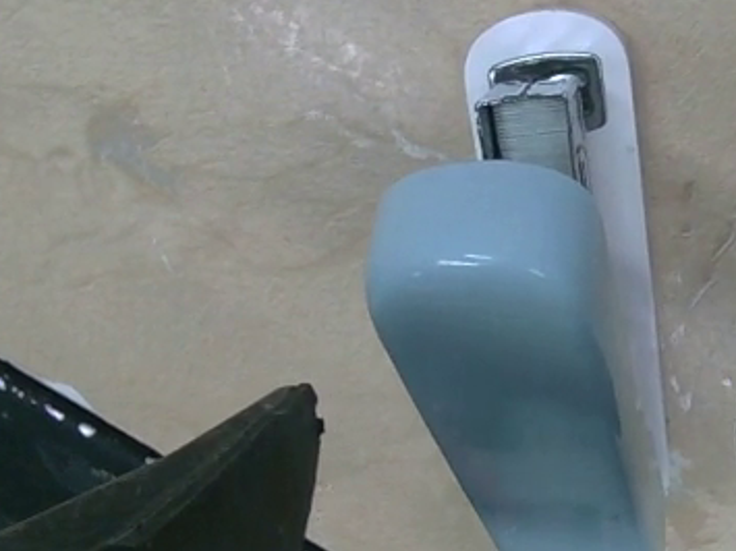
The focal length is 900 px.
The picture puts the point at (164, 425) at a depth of 23 cm.
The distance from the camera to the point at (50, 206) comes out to 21 cm.
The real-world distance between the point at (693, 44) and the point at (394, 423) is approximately 10 cm.
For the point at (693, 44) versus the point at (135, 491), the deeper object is the point at (693, 44).
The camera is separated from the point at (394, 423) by 21 cm.
